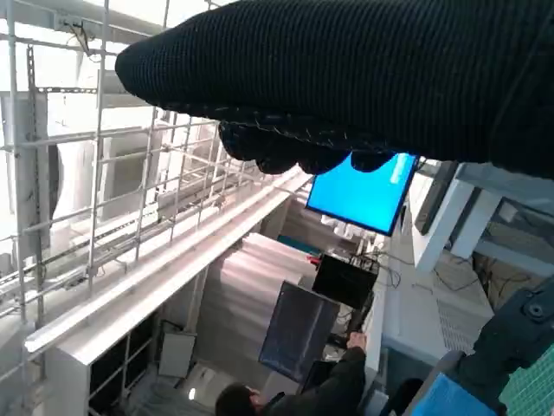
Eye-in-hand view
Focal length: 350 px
the depth at pixel (209, 37) in cm? Round it. Tell me briefly.
The depth of pixel (209, 37) is 7 cm.
depth of pixel (238, 40)
In cm, please. Round it. Tell me briefly.
Pixel (238, 40) sits 6 cm from the camera.
How far from the camera would you say pixel (345, 67) is in cm? Round it. Tell me briefly.
The camera is separated from pixel (345, 67) by 6 cm.
What's the camera depth reading for pixel (185, 95) in cm? Round it. Tell me briefly.
The camera's distance to pixel (185, 95) comes out to 7 cm.
How far into the scene is pixel (275, 37), counting from the camera in cm? Round it. Tell me briefly.
Pixel (275, 37) is at a depth of 6 cm.
